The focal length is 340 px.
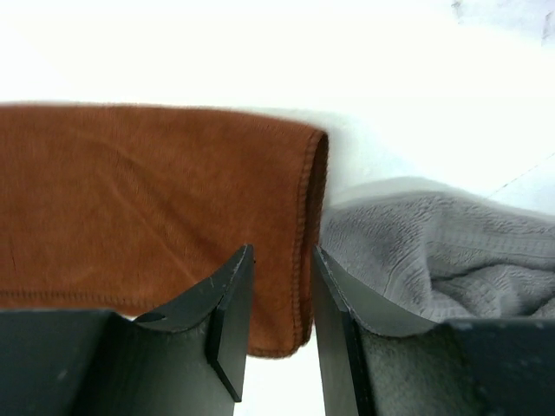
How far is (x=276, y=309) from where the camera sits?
20.8cm

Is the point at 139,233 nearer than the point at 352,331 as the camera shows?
No

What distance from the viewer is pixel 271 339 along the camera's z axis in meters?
0.21

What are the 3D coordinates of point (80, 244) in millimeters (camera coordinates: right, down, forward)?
(-141, 22, 233)

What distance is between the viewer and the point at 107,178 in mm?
213

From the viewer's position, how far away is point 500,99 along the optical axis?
17.0cm

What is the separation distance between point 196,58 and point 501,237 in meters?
0.19

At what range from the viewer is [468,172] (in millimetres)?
183

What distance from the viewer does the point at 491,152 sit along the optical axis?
0.585 feet

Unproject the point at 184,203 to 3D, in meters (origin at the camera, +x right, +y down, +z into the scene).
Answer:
(-0.061, -0.006, 0.208)

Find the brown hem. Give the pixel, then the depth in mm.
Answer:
(130,191), 211 mm

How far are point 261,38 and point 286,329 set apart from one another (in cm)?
16.7

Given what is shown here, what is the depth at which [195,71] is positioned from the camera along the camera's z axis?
0.19 m

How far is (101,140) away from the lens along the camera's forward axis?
207mm

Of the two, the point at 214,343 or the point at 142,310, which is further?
the point at 142,310

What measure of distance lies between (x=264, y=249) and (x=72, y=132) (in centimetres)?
14.0

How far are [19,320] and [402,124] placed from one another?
0.18 meters

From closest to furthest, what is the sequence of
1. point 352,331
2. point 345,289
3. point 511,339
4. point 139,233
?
point 511,339, point 352,331, point 345,289, point 139,233
